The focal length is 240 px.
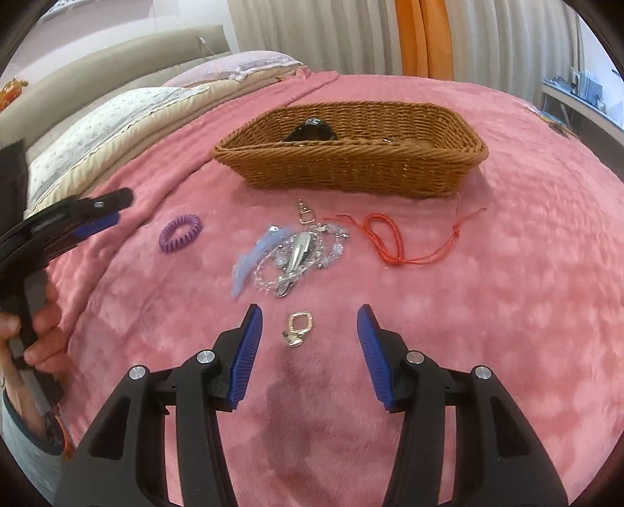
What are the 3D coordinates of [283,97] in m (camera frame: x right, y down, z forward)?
(-0.088, -0.498, 0.649)

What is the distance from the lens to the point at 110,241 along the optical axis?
0.23m

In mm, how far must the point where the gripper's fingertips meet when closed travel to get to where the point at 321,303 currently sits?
24

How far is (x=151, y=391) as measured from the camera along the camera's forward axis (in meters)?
0.06

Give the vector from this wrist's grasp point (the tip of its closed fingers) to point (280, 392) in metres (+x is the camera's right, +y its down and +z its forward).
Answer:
(-0.018, 0.040, -0.014)

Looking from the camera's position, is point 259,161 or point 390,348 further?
point 259,161

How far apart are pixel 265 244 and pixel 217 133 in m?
0.41

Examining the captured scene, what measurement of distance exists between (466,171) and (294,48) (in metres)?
2.09

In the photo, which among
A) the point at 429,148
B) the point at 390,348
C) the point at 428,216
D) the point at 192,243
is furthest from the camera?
the point at 192,243

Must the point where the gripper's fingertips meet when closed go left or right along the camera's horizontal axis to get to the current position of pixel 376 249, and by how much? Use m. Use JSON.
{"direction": "right", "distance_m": 0.048}

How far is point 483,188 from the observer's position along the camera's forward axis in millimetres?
206

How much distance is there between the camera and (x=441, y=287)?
0.468ft

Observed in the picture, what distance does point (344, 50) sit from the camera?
1360mm

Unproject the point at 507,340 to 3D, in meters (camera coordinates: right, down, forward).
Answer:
(0.122, 0.054, 0.105)

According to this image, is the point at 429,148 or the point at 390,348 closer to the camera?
the point at 390,348

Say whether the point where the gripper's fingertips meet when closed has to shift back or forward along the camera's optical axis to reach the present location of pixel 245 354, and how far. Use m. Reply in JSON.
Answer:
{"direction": "back", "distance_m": 0.047}

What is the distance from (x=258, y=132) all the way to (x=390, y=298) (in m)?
0.29

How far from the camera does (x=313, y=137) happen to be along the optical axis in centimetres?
25.2

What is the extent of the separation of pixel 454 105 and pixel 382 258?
1.966 feet

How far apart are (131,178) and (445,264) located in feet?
1.71

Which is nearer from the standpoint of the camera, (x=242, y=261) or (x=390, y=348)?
(x=390, y=348)

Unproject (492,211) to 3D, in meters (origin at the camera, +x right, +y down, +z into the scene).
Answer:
(0.174, -0.040, 0.180)

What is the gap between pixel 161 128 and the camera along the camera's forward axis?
465 millimetres

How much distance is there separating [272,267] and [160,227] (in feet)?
0.58

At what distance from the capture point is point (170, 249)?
215 millimetres

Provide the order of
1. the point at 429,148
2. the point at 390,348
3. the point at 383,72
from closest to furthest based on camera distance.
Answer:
1. the point at 390,348
2. the point at 429,148
3. the point at 383,72

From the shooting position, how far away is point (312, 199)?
0.24 metres
